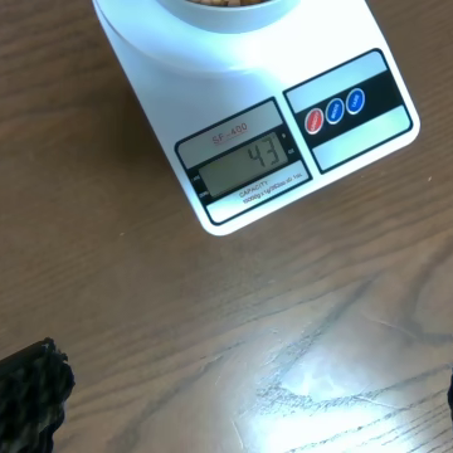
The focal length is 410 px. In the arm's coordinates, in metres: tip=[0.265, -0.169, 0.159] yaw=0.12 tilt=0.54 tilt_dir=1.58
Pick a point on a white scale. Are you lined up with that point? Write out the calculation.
White scale: pixel (267, 81)
Spot straight below the gripper: (245, 300)
Gap right in the picture ≈ 0.011 m
Gap up in the picture ≈ 0.133 m
Picture right, in the arm's axes = (cos(yaw), sin(yaw)) = (cos(0.12), sin(0.12)) = (0.993, 0.120)
Picture up, in the arm's axes = (-sin(yaw), cos(yaw)) = (-0.120, 0.993)
Move = gap right × picture right + gap up × picture up = 0.011 × (0.993, 0.120) + 0.133 × (-0.120, 0.993) = (-0.005, 0.133) m
Goal = tip + move = (0.265, -0.169) + (-0.005, 0.133) = (0.260, -0.036) m
Distance to move = √((-0.005)² + 0.133²) = 0.133 m
Lined up (within 0.02 m)? 0.133 ≥ 0.02, so no
